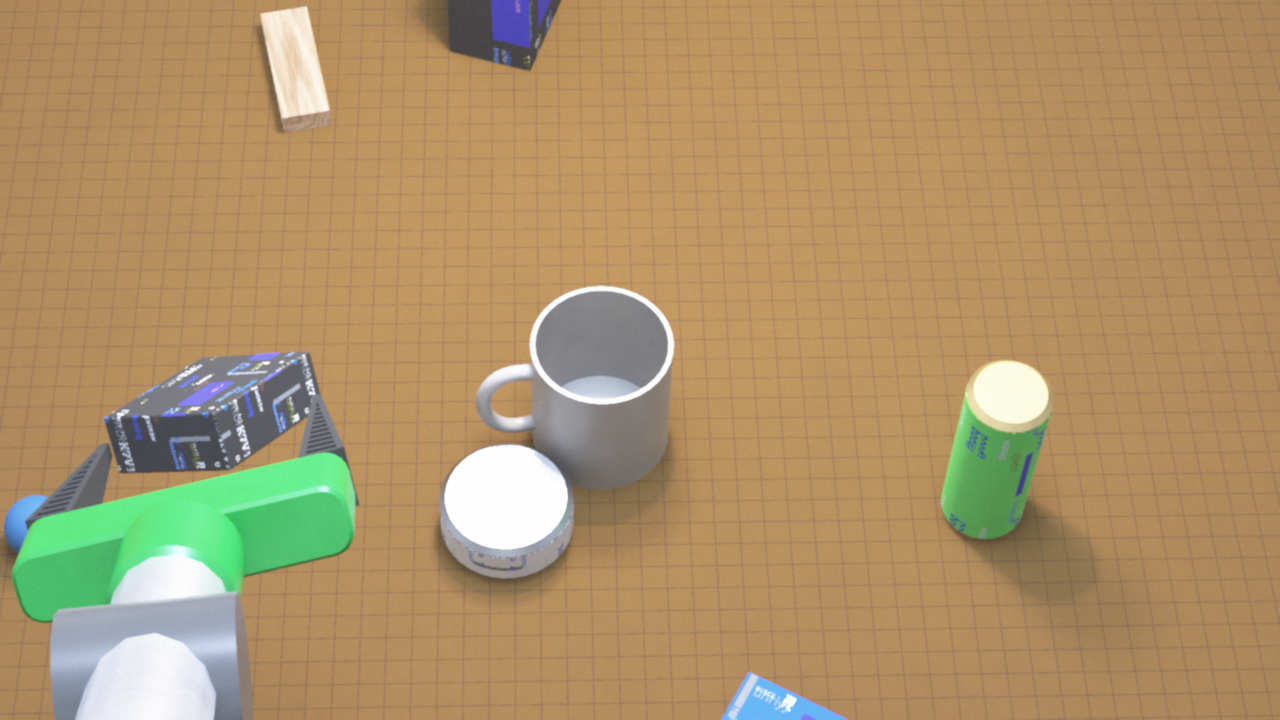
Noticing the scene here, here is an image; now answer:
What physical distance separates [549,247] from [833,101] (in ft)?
0.810

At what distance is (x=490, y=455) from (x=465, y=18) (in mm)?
373

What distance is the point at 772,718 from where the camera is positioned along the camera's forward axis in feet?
4.823

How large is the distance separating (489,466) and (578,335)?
0.352 feet

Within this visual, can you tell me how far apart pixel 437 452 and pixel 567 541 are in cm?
11.3

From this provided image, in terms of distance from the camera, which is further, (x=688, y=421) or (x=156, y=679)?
(x=688, y=421)

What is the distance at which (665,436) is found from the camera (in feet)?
5.289

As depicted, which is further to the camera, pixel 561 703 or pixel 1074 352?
pixel 1074 352

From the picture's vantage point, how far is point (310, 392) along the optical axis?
121.4cm

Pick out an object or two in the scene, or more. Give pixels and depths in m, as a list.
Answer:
- can [506,510]: 1.557 m
- block [295,70]: 1.787 m

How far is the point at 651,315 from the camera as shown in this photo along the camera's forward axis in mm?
1575

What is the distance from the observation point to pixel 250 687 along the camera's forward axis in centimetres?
91.4

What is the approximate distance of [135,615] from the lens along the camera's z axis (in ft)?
2.874

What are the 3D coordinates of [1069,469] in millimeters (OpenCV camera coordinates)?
(283, 72, 1626)

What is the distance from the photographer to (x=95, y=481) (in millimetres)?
1124

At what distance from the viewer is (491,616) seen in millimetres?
1553

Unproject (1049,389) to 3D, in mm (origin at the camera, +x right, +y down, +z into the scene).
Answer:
(249, 18, 1502)

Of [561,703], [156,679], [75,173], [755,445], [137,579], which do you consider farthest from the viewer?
[75,173]
